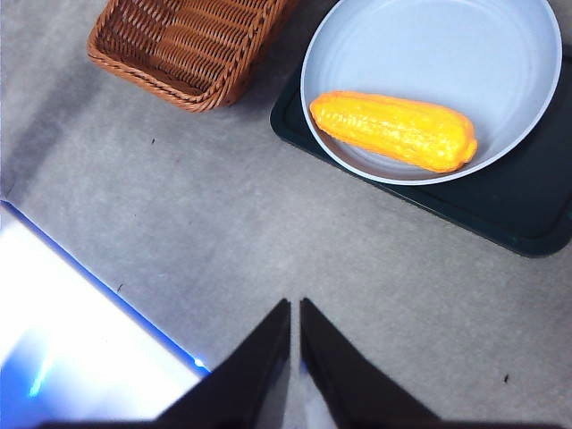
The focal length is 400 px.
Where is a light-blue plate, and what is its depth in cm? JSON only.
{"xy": [483, 58], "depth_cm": 33.1}
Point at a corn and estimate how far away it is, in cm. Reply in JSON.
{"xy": [427, 136], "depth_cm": 28.9}
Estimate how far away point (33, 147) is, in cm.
51.0
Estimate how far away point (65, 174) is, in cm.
47.7
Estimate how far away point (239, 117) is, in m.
0.411
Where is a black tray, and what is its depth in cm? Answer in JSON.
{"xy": [515, 201], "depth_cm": 30.1}
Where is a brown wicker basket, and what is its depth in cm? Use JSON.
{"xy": [189, 51], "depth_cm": 43.5}
